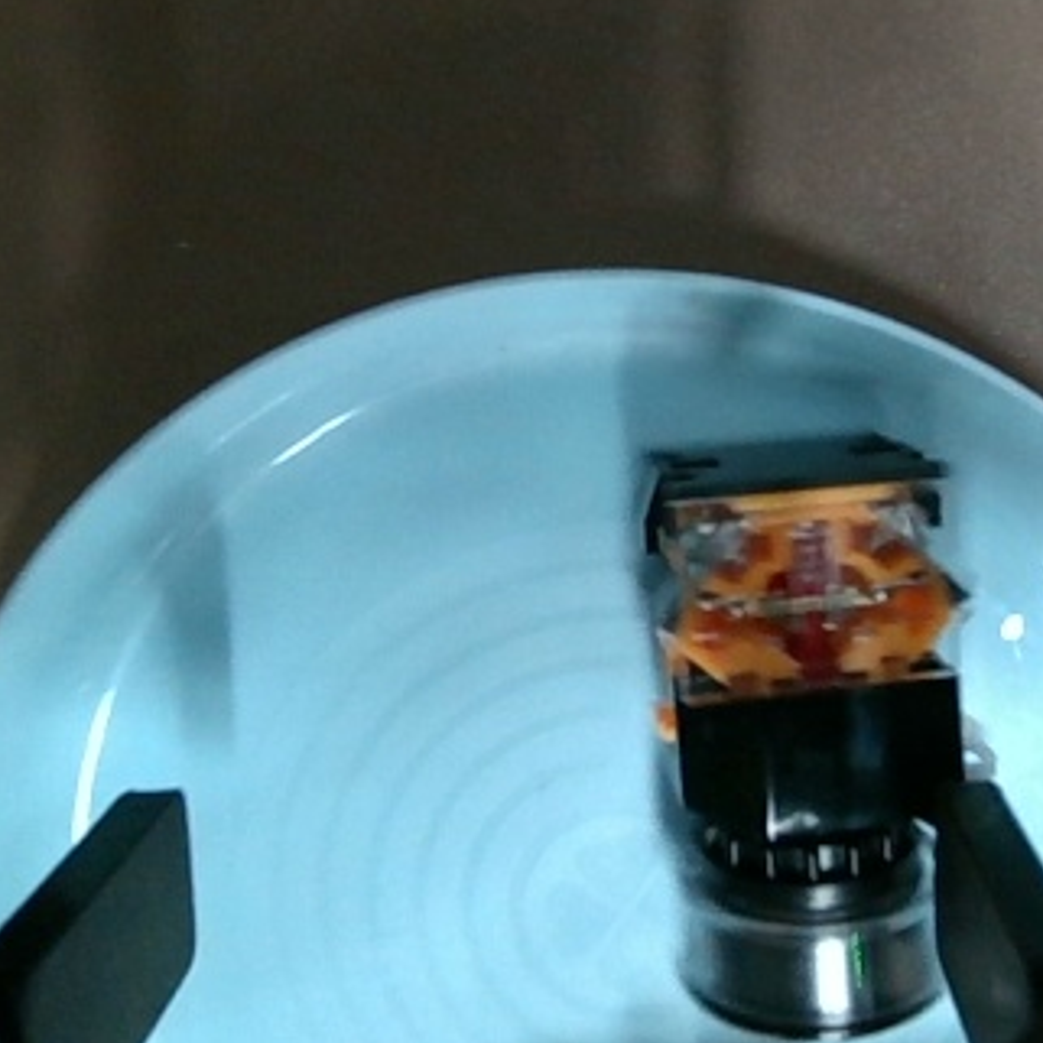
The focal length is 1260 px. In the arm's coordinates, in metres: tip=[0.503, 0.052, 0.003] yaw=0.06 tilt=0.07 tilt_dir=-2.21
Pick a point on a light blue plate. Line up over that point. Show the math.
Light blue plate: pixel (336, 609)
Spot straight below the gripper: (575, 784)
Offset right in the image ≈ -0.032 m
Offset up in the image ≈ 0.025 m
Image right, in the arm's axes = (cos(yaw), sin(yaw)) = (cos(0.06), sin(0.06)) = (0.998, 0.060)
Image up, in the arm's axes = (-sin(yaw), cos(yaw)) = (-0.060, 0.998)
Move = offset right × image right + offset up × image up = -0.032 × (0.998, 0.060) + 0.025 × (-0.060, 0.998) = (-0.033, 0.023) m
Goal = tip + move = (0.503, 0.052) + (-0.033, 0.023) = (0.470, 0.075) m
Length of the move = √((-0.033)² + 0.023²) = 0.040 m
Lined up to begin with (within 0.02 m)? 0.040 ≥ 0.02, so no
